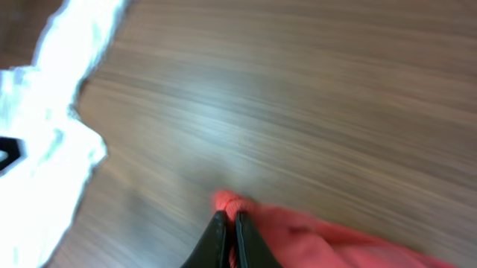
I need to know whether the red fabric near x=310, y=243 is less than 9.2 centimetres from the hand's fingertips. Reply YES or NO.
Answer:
NO
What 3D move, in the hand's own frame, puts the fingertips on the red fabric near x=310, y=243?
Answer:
right: 6.9 centimetres / down: 11.7 centimetres / forward: 9.2 centimetres
